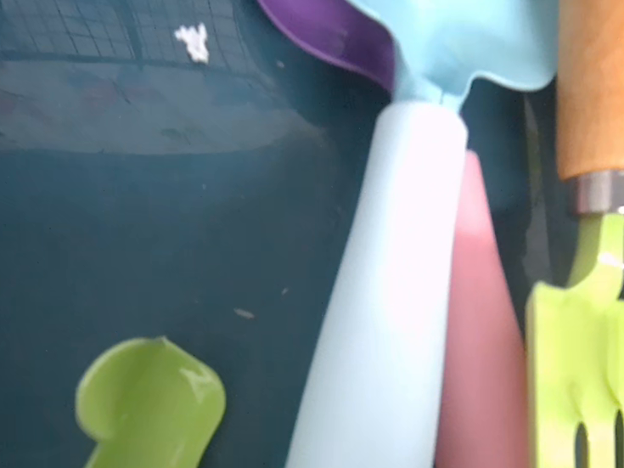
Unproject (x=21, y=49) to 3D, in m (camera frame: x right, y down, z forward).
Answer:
(-0.058, -0.033, 0.124)

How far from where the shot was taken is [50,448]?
4.39 inches

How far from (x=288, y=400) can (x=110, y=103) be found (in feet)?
0.227

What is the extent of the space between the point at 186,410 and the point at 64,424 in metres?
0.025

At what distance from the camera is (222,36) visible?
134 millimetres

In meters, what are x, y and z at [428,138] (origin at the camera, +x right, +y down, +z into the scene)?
(0.021, -0.015, 0.102)

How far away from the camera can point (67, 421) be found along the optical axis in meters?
0.113

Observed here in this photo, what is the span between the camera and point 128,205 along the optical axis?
123mm

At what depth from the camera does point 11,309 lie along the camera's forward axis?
0.115 meters

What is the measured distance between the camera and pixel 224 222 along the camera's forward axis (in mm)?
126

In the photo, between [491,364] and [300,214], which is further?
[300,214]

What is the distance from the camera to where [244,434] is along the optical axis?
119 millimetres

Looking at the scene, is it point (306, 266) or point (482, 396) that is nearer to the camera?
point (482, 396)

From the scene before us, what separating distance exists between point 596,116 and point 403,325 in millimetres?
50

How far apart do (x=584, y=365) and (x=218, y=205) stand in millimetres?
79

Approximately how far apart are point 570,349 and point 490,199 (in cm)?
5.2

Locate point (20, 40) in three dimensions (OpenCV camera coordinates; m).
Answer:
(-0.058, -0.035, 0.124)

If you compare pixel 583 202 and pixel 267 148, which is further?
pixel 267 148

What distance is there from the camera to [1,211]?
0.386 feet

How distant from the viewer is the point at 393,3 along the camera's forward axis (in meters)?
0.113
